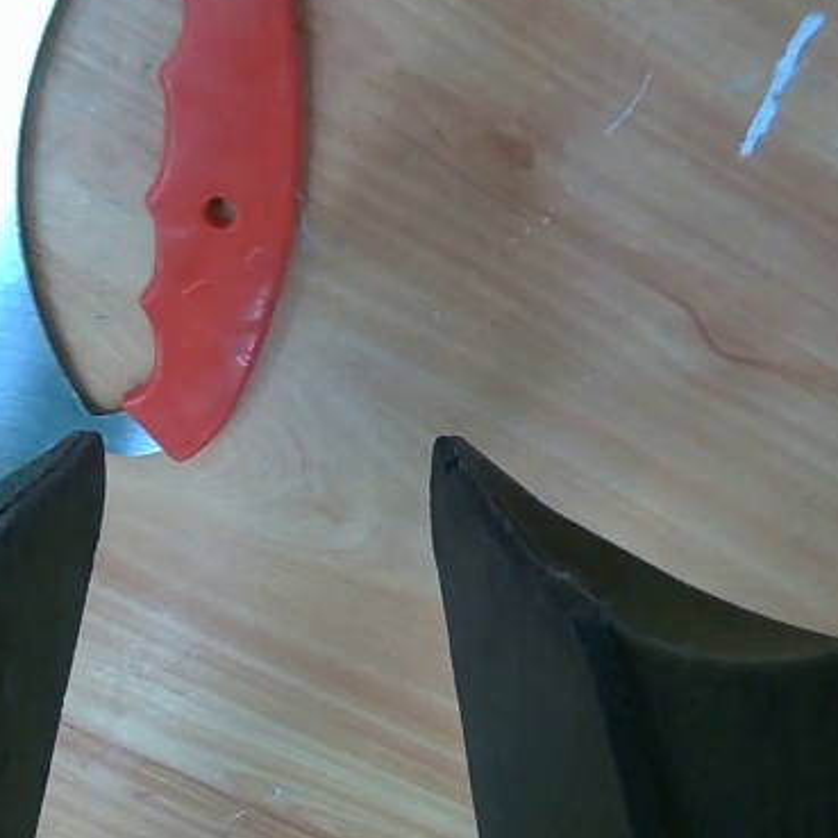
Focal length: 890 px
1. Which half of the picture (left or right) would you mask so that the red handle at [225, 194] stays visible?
Right.
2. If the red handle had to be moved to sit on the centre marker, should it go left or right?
Right.
